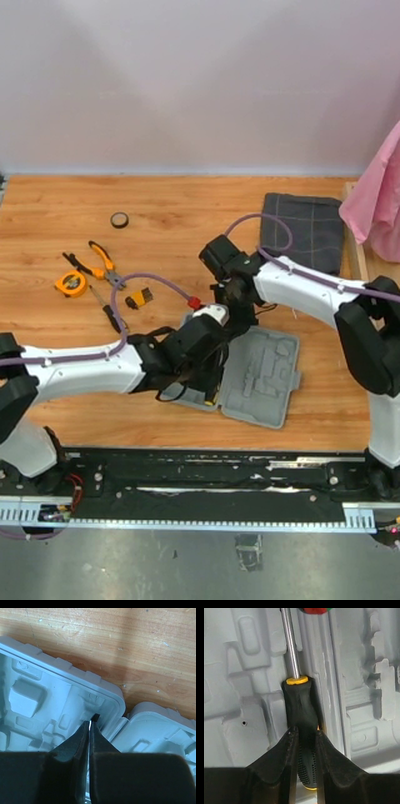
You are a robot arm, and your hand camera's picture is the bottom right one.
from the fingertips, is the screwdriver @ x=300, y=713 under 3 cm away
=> Yes
